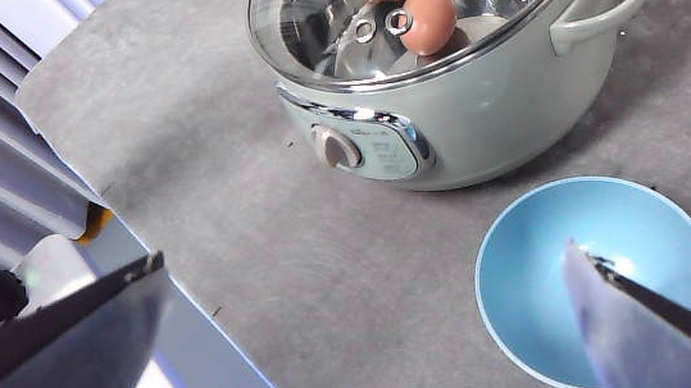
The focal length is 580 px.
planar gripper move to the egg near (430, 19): right: 4.2 centimeters, then up: 1.3 centimeters
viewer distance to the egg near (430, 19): 41.5 centimeters
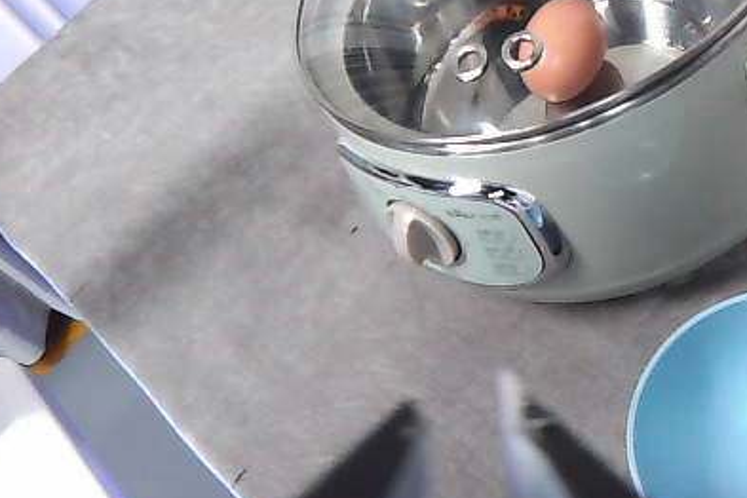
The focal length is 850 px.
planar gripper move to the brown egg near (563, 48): right: 4.5 centimeters, then up: 1.4 centimeters
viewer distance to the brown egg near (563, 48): 41.3 centimeters
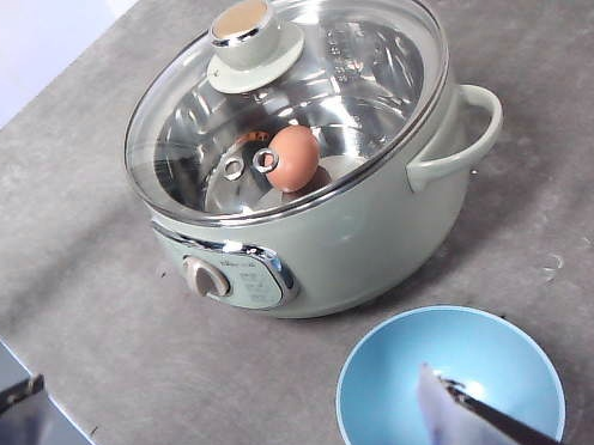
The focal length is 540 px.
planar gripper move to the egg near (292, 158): right: 4.2 centimeters, then up: 1.4 centimeters
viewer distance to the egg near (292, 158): 41.4 centimeters
